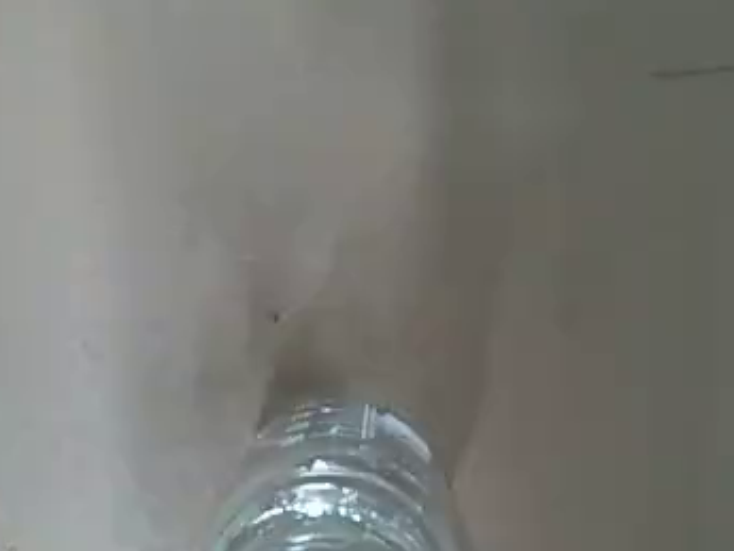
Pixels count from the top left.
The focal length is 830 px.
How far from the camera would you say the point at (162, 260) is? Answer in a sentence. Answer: In camera coordinates, the point at (162, 260) has a depth of 22.1 centimetres.
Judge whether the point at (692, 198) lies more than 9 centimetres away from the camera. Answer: yes
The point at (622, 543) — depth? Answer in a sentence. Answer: The range from the camera to the point at (622, 543) is 22.5 centimetres.
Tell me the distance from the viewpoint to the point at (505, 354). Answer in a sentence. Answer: The camera sees the point at (505, 354) at a depth of 22.0 centimetres.
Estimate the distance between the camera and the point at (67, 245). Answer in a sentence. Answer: The point at (67, 245) has a depth from the camera of 22.1 centimetres.
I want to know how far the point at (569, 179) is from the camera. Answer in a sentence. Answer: The camera sees the point at (569, 179) at a depth of 21.5 centimetres.
